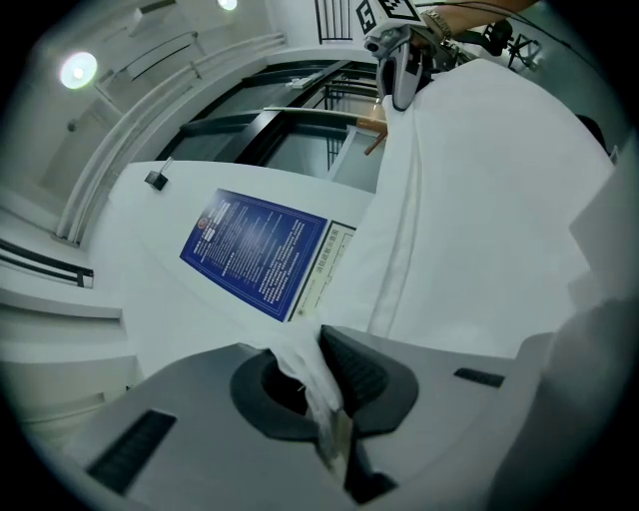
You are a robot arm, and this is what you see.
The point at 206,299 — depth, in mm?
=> roughly 399 mm
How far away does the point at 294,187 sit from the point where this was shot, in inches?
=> roughly 18.5 in
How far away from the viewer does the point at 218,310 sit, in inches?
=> roughly 15.2 in
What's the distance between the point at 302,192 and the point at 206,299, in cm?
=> roughly 45.7 cm
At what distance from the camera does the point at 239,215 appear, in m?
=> roughly 0.457 m
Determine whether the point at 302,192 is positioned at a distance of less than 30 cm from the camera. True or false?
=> false
